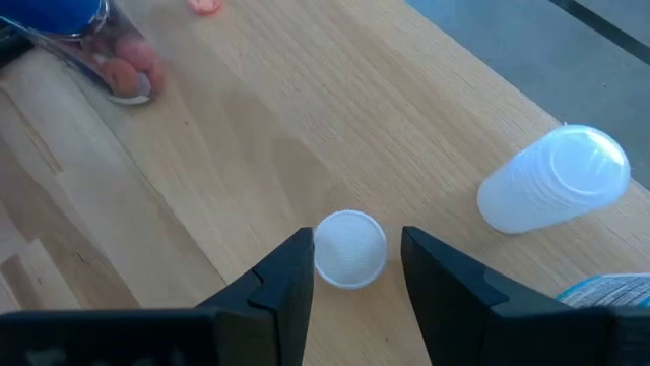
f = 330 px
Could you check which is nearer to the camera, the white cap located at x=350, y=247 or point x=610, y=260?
white cap located at x=350, y=247
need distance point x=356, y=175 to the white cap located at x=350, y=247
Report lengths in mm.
77
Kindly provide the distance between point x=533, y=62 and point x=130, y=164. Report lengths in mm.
1512
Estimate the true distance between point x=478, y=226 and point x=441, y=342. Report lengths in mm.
108
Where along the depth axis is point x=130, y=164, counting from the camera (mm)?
350
